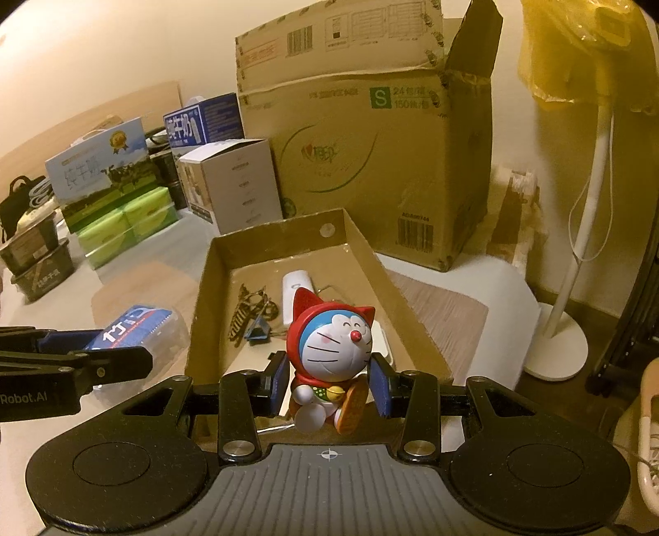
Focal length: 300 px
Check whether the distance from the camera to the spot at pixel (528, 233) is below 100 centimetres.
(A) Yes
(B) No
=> (A)
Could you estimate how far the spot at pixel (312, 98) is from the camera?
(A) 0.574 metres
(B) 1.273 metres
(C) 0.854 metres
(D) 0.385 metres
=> (D)
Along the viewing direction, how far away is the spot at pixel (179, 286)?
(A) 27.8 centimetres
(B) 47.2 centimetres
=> (B)
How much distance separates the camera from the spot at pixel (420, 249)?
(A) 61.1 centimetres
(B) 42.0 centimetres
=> (B)
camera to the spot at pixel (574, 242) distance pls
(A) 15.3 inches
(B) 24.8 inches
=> (B)
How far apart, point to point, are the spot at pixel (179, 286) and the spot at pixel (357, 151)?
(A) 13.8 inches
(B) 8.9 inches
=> (A)
